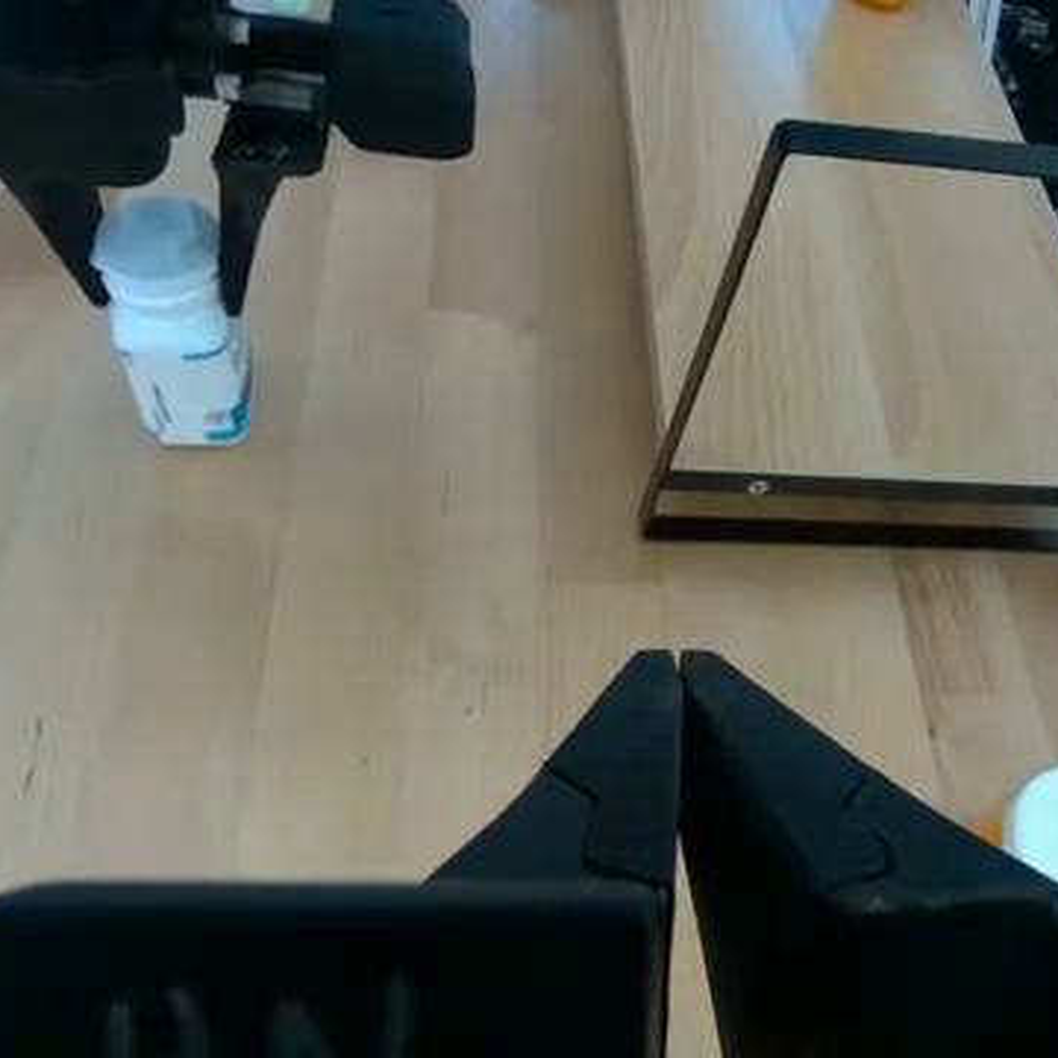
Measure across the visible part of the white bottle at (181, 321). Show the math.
Physical span ≈ 3.5 cm
Opposite edges: (117, 339), (222, 311)
Span in pixels = √((222 − 117)² + (339 − 311)²) = 109 px
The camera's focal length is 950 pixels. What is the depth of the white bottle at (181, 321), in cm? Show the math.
Depth = focal length × physical span ÷ span in pixels = 950 × 3.5 ÷ 109 = 30.5 cm
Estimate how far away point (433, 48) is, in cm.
25.0
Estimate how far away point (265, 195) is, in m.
0.28
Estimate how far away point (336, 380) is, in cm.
38.8
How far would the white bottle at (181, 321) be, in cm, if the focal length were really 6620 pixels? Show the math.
Depth = focal length × physical span ÷ span in pixels = 6620 × 3.5 ÷ 109 = 212.6 cm
